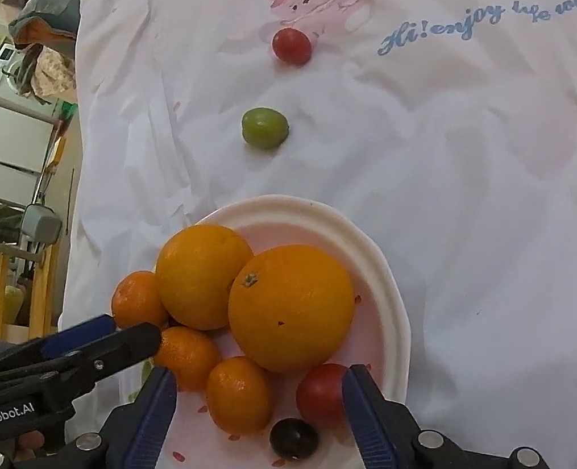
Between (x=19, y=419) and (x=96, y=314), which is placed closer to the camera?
(x=19, y=419)

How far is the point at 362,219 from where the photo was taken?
0.634ft

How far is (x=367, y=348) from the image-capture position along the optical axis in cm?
16.4

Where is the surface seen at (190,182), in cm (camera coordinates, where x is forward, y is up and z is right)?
(27.0, 4.2, -7.7)

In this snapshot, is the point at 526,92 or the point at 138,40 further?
the point at 138,40

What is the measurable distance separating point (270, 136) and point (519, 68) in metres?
0.172

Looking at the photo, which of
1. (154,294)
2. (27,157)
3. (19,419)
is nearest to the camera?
(19,419)

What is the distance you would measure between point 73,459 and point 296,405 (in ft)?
0.426

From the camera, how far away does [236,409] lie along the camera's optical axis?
15.7 cm

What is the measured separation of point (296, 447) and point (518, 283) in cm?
13.3

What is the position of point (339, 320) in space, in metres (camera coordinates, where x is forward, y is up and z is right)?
(0.155, -0.039, 0.024)

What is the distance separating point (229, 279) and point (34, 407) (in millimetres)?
121

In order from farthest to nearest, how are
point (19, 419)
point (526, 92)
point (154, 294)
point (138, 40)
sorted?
point (138, 40)
point (154, 294)
point (526, 92)
point (19, 419)

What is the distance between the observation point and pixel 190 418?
20.2 cm

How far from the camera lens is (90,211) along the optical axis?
0.993 ft

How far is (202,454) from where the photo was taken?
0.600 ft

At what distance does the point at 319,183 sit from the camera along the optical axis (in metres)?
0.216

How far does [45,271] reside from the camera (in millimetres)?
1253

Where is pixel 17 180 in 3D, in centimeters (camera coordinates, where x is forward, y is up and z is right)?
(193.7, 46.4, -189.6)

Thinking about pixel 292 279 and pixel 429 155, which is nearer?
pixel 292 279

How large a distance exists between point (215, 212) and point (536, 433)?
22.3 cm

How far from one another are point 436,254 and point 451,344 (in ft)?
0.149

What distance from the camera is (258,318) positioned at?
6.00 inches
